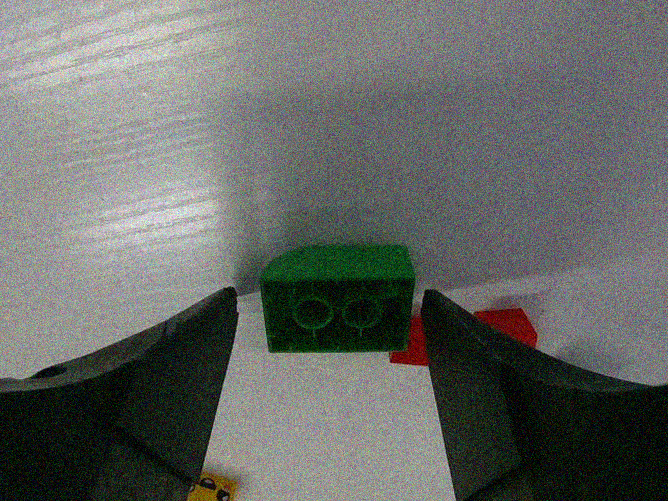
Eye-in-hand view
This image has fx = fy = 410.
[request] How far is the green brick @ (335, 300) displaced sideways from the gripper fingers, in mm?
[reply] 3 millimetres to the right.
